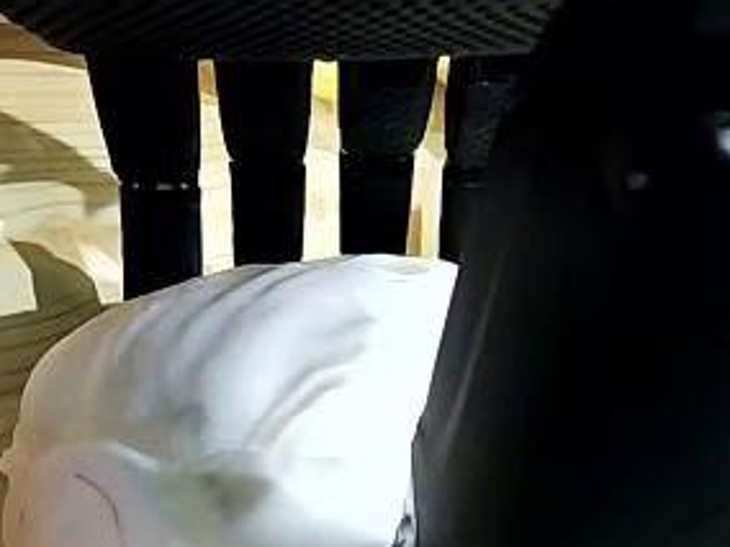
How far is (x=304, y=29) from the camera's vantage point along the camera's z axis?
77 millimetres

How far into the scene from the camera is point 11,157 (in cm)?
13.4

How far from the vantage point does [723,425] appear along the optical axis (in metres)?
0.05

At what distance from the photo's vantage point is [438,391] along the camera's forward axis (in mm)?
64

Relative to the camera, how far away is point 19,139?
0.444 feet

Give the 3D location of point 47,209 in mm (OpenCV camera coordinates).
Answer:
(-56, -11, 136)

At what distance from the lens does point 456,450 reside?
2.38 inches

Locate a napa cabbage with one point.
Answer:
[235,458]

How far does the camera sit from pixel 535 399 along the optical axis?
0.174 ft

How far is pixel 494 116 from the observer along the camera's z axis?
0.367 ft

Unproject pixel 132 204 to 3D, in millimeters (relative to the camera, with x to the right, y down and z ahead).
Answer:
(-39, -12, 132)
